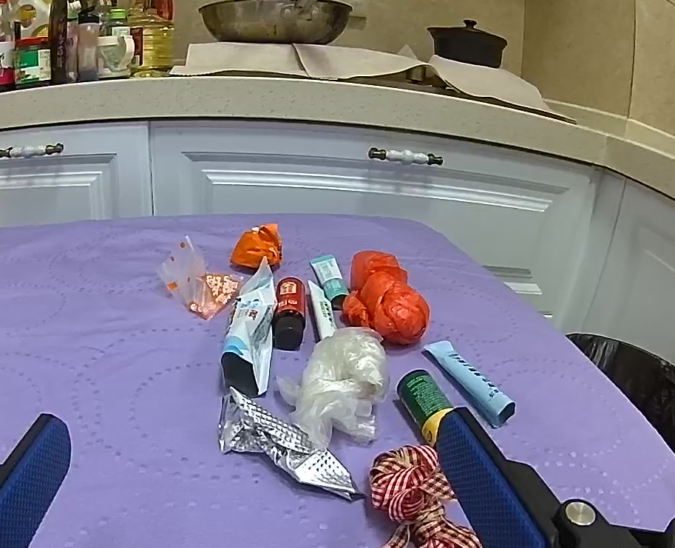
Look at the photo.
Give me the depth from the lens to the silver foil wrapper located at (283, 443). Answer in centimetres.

21.0

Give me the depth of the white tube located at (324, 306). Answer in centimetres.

34.6

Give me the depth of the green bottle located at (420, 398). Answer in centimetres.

25.3

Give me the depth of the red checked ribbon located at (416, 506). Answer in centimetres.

18.0

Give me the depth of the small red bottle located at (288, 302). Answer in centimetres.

33.1

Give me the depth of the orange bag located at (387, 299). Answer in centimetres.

32.2

